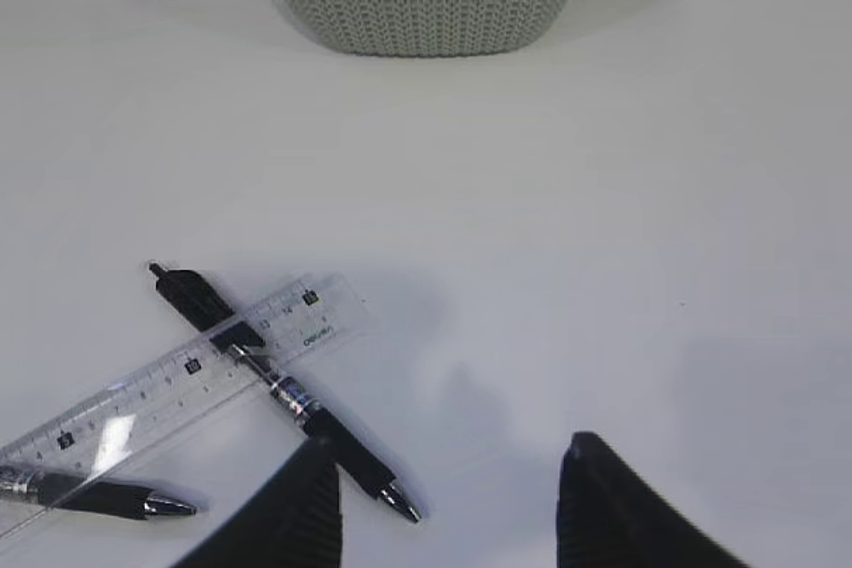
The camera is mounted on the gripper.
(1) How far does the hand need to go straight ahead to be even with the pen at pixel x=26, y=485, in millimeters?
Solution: The pen at pixel x=26, y=485 is 101 mm ahead.
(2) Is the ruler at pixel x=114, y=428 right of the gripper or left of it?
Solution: I'm going with left.
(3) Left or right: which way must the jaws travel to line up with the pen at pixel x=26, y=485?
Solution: left
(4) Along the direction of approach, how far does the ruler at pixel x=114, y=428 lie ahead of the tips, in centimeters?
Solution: 11.6 cm more.
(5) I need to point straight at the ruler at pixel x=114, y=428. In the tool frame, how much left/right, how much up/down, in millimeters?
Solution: You'd move 118 mm left and 70 mm down.
